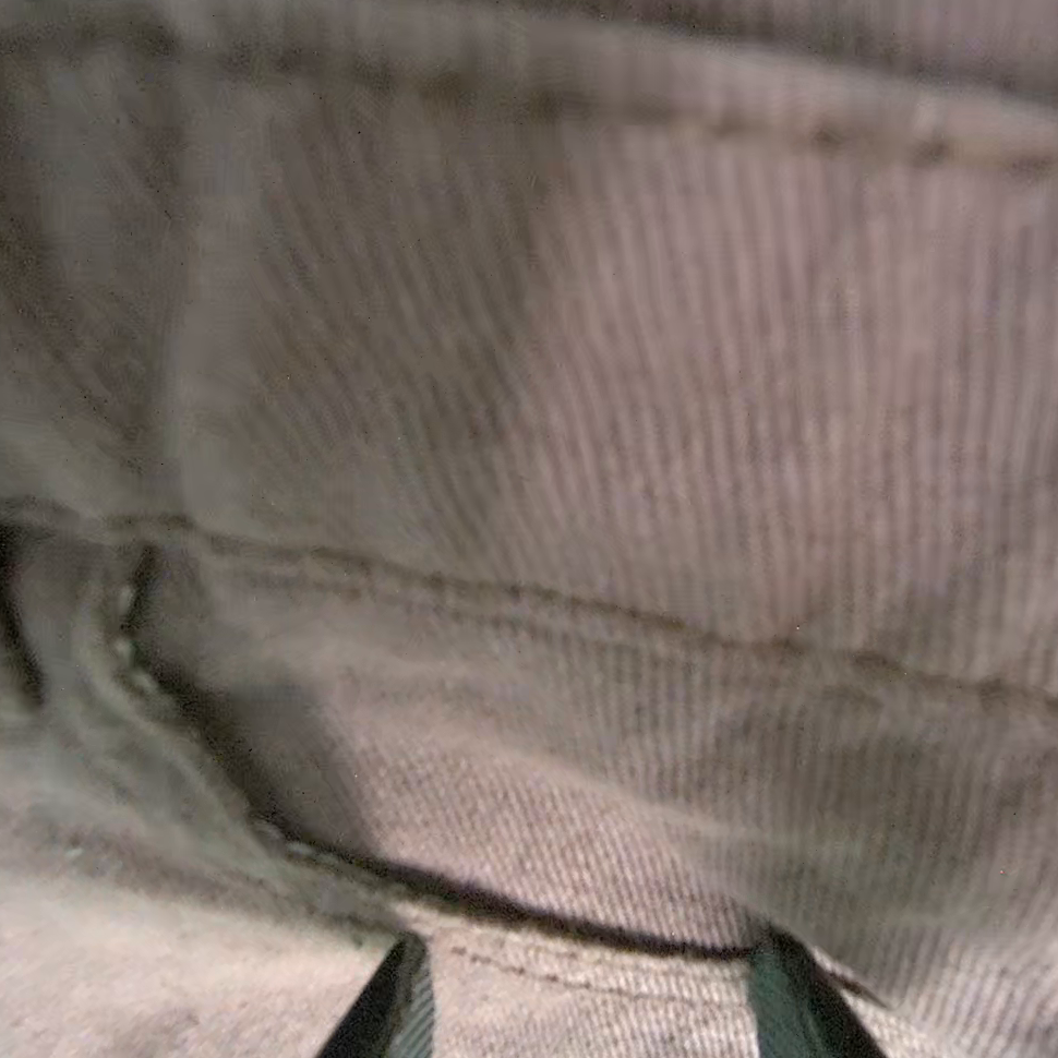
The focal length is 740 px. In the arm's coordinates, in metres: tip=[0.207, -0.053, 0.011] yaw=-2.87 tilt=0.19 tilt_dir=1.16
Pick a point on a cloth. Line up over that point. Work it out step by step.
Cloth: at (589, 445)
Spot straight below the gripper: (587, 958)
Offset right in the image ≈ -0.002 m
Offset up in the image ≈ 0.065 m
Image right, in the arm's axes = (cos(yaw), sin(yaw)) = (cos(-2.87), sin(-2.87)) = (-0.963, -0.268)
Image up, in the arm's axes = (-sin(yaw), cos(yaw)) = (0.268, -0.963)
Move = offset right × image right + offset up × image up = -0.002 × (-0.963, -0.268) + 0.065 × (0.268, -0.963) = (0.019, -0.062) m
Target = tip + move = (0.207, -0.053) + (0.019, -0.062) = (0.226, -0.115) m
Distance to move = √(0.019² + (-0.062)²) = 0.065 m
Already lined up (within 0.02 m)? 0.065 ≥ 0.02, so no
